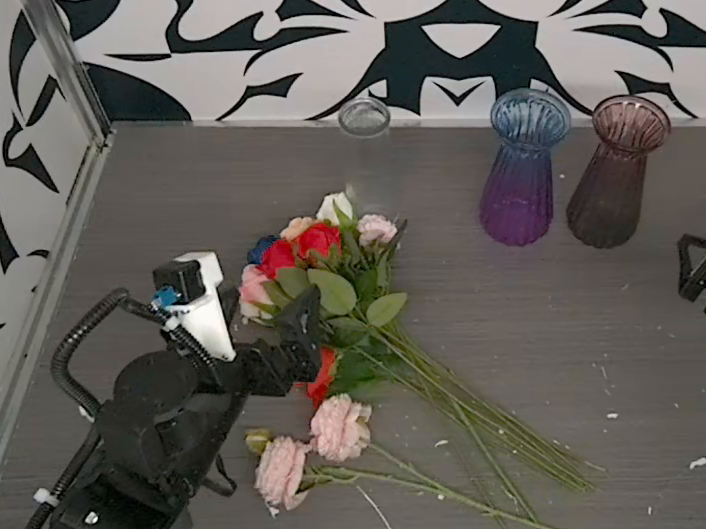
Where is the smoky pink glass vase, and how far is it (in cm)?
(626, 127), 99.8 cm
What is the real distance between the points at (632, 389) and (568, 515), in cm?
18.7
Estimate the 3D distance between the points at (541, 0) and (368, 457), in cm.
68.4
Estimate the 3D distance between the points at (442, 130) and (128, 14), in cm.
51.3
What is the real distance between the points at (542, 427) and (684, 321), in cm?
26.6
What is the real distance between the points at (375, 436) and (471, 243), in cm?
31.9
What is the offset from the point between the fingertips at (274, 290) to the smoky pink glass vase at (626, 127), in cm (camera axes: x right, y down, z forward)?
41.1, -18.4, 26.2
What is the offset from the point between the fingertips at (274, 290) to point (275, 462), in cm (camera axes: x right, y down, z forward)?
-1.7, 19.9, 9.1
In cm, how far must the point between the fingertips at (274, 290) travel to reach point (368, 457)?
26.1
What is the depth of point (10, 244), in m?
1.04
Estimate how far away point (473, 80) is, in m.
1.23
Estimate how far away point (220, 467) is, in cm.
67.0
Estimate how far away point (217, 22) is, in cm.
115.3
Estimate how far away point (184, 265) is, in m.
0.62
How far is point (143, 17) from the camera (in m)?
1.13
